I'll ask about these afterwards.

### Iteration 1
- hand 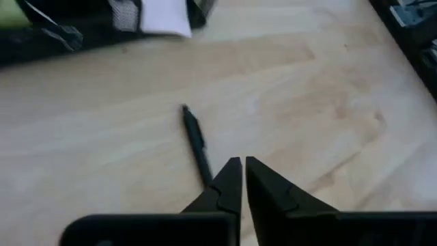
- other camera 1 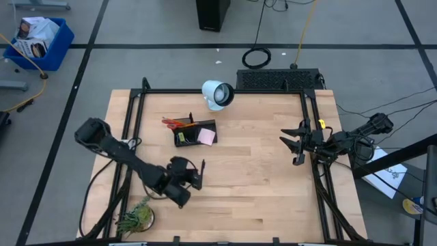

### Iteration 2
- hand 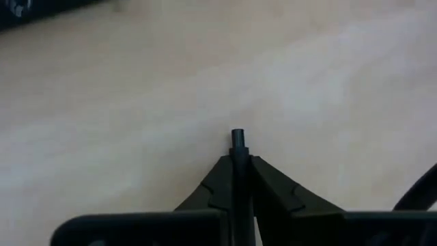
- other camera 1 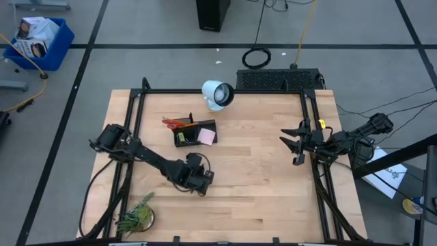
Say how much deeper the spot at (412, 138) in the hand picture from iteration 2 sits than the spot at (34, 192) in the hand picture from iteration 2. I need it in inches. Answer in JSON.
{"answer_in": 1.5}

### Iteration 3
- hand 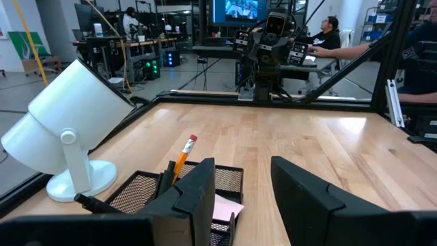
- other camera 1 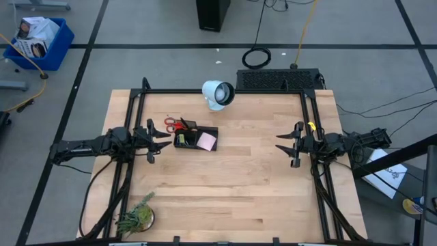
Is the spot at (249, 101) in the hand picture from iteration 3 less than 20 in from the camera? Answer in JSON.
{"answer": false}
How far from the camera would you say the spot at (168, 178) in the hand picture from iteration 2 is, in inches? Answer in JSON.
{"answer_in": 4.0}
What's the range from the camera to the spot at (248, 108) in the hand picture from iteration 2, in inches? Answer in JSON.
{"answer_in": 4.6}
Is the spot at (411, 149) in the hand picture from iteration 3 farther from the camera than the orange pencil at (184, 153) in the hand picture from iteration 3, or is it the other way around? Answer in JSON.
{"answer": "spot at (411, 149) in the hand picture from iteration 3"}
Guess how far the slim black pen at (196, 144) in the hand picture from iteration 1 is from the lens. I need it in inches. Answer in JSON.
{"answer_in": 7.6}
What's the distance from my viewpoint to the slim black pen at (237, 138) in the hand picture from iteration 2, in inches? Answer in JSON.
{"answer_in": 4.2}
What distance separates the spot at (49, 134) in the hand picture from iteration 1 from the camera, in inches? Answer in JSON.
{"answer_in": 6.1}
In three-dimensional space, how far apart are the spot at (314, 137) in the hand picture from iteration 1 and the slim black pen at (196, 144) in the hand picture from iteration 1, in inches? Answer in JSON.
{"answer_in": 5.9}
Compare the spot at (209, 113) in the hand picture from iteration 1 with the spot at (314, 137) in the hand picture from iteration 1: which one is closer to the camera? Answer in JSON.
{"answer": "spot at (209, 113) in the hand picture from iteration 1"}
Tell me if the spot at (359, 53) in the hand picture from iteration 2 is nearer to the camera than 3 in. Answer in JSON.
{"answer": false}
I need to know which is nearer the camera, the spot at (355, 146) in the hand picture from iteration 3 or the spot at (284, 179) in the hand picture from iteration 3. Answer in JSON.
{"answer": "spot at (284, 179) in the hand picture from iteration 3"}
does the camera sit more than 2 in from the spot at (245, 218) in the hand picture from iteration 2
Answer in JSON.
{"answer": true}
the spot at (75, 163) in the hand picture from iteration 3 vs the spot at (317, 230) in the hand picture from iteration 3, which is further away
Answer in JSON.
{"answer": "spot at (75, 163) in the hand picture from iteration 3"}
